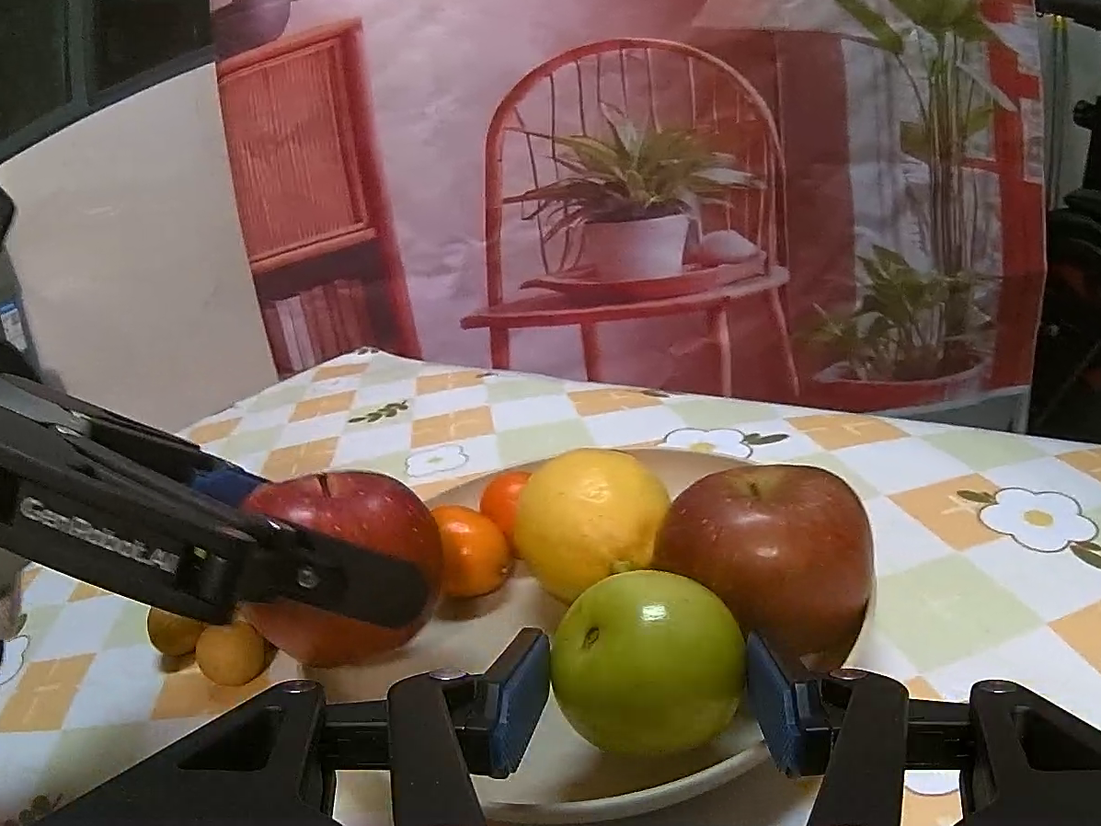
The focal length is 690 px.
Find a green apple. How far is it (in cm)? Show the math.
Position in the image: (648, 659)
Endpoints: (647, 569), (647, 758)
Size in pixels = 758 - 569 = 189 px
True size: about 3.9 cm
Depth = focal length * true size / size in pixels = 690 * 3.9 / 189 = 14.2 cm
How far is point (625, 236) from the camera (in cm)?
87.8
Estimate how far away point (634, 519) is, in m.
0.214
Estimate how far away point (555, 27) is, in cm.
73.0
